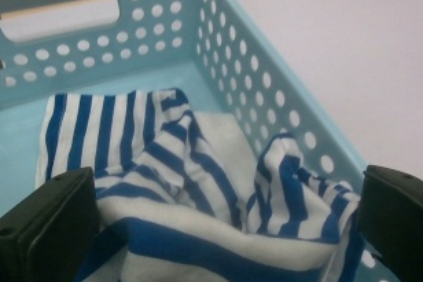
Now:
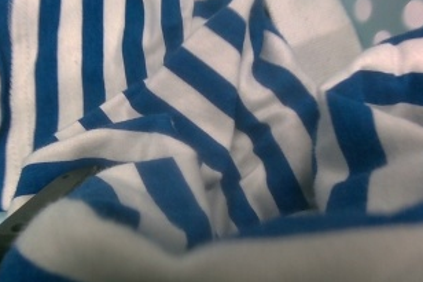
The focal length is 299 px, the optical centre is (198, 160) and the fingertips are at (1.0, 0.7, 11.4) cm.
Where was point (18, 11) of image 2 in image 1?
[62, 125]
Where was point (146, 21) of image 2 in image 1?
[135, 132]
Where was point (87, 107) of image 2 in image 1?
[96, 170]
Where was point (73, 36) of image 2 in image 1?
[93, 139]
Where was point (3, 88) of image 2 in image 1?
[49, 164]
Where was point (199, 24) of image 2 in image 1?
[162, 133]
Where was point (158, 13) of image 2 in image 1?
[142, 128]
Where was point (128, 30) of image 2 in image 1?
[124, 137]
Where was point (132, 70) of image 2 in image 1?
[123, 157]
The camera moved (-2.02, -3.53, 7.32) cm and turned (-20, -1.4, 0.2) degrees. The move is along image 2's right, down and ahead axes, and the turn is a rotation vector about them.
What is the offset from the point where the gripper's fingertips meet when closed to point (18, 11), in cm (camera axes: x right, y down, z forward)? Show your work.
Match in image 1: (62, 125)
Lens distortion: small
With the camera's turn undone = (62, 125) rotated by (20, 1.4, -0.2) degrees = (56, 11)
Shift in x = 56 - 18 = 38 px
Pixels from centre = 56 - 198 = -142 px
Depth = (focal length * move right - pixels from centre * move ahead) / shift = (299 * (-2.02) - (-142) * 7.32) / 38 = (-603.98 - (-1039.44)) / 38 = 435.46 / 38 = 11.5 cm
Right of the camera = (x - centre x) * depth / focal length = (18 - 198) * 11.5 / 299 = -6.9 cm
Down from the camera = (y - centre y) * depth / focal length = (11 - 160) * 11.5 / 299 = -5.7 cm
From the fingertips = (right, down, depth) - fingertips = (-6.9, -5.7, 11.5) - (1.0, 0.7, 11.4) = (-7.9, -6.4, 0.1) cm
Would the fingertips close on that exact spot? no
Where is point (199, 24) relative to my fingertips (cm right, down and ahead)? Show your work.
Match in image 1: (162, 133)
Lens distortion: small
With the camera's turn undone = (162, 133) rotated by (20, 1.4, -0.2) degrees = (166, 20)
Shift in x = 166 - 199 = -33 px
Pixels from centre = 166 - 198 = -32 px
Depth = (focal length * move right - pixels from centre * move ahead) / shift = (299 * (-2.02) - (-32) * 7.32) / (-33) = (-603.98 - (-234.24)) / (-33) = -369.74 / (-33) = 11.2 cm
Right of the camera = (x - centre x) * depth / focal length = (199 - 198) * 11.2 / 299 = 0.0 cm
Down from the camera = (y - centre y) * depth / focal length = (24 - 160) * 11.2 / 299 = -5.1 cm
From the fingertips = (right, down, depth) - fingertips = (0.0, -5.1, 11.2) - (1.0, 0.7, 11.4) = (-1.0, -5.8, -0.2) cm
Would the fingertips close on that exact spot? no
